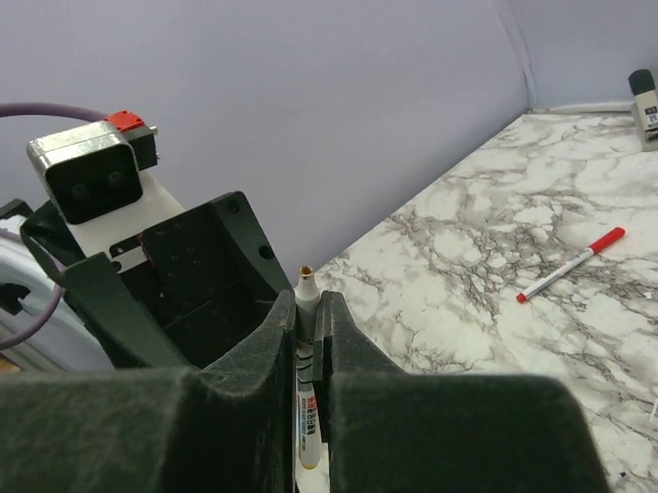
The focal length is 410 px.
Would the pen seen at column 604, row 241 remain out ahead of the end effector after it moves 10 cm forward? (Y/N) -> Y
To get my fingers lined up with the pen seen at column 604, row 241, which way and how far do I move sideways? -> 32.0 cm right
